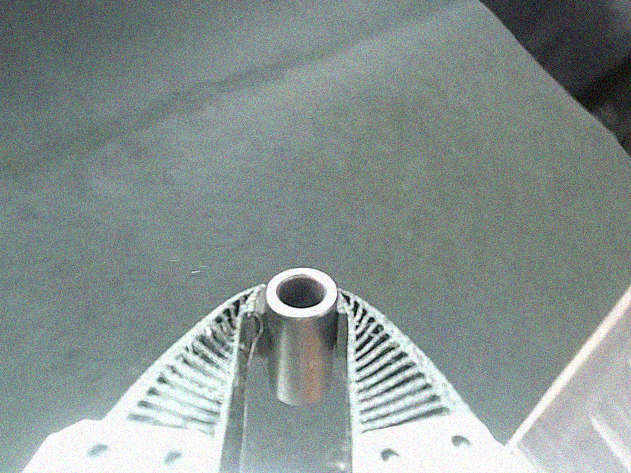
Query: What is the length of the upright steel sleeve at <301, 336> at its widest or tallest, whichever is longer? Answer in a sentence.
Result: Tip to tip, the upright steel sleeve at <301, 336> measures about 4.4cm.
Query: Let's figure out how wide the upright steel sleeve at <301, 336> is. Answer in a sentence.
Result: Edge to edge, the upright steel sleeve at <301, 336> spans 2.1cm.
